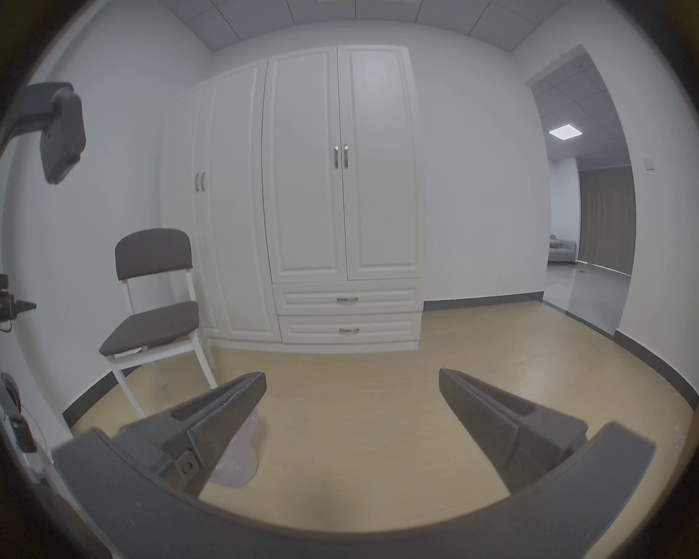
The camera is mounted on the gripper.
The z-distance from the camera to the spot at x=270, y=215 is 866 mm.
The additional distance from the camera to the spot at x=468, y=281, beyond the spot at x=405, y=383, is 675 mm.
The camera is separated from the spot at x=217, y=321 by 1034 mm.
